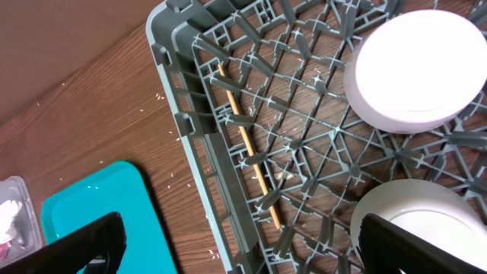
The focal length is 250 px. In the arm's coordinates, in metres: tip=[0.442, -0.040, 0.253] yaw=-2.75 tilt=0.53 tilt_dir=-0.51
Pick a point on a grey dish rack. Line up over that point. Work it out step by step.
Grey dish rack: at (322, 170)
Going straight down, the gripper lands at: (306, 160)
Offset right in the image ≈ 0.020 m
Offset up in the image ≈ -0.012 m
Image right, in the arm's axes = (cos(yaw), sin(yaw)) = (cos(-2.75), sin(-2.75)) = (-0.924, -0.382)
Image up, in the arm's axes = (-sin(yaw), cos(yaw)) = (0.382, -0.924)
Move = offset right · image right + offset up · image up = 0.020 · (-0.924, -0.382) + (-0.012) · (0.382, -0.924) = (-0.023, 0.003) m
Goal = tip + move = (0.442, -0.040) + (-0.023, 0.003) = (0.419, -0.037) m
Length of the move = √((-0.023)² + 0.003²) = 0.023 m
Lined up already (within 0.02 m)? 0.023 ≥ 0.02, so no
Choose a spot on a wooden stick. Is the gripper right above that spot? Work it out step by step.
Wooden stick: at (232, 98)
Going straight down, the gripper lands at: (306, 160)
Offset right in the image ≈ -0.100 m
Offset up in the image ≈ 0.083 m
Image right, in the arm's axes = (cos(yaw), sin(yaw)) = (cos(-2.75), sin(-2.75)) = (-0.924, -0.382)
Image up, in the arm's axes = (-sin(yaw), cos(yaw)) = (0.382, -0.924)
Move = offset right · image right + offset up · image up = -0.100 · (-0.924, -0.382) + 0.083 · (0.382, -0.924) = (0.124, -0.038) m
Goal = tip + move = (0.442, -0.040) + (0.124, -0.038) = (0.566, -0.078) m
Length of the move = √(0.124² + (-0.038)²) = 0.130 m
Lined up (within 0.02 m)? 0.130 ≥ 0.02, so no
